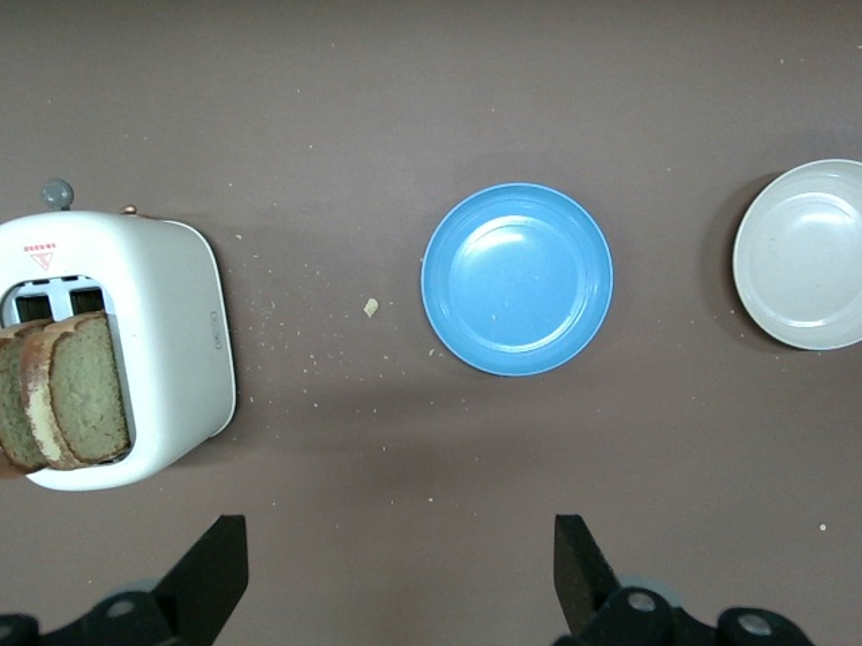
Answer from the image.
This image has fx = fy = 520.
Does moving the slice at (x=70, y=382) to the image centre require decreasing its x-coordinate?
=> No
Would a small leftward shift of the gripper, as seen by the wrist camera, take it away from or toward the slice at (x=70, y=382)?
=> Toward
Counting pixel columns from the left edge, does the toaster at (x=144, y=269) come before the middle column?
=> Yes
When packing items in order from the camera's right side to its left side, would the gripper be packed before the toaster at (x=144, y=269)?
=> Yes
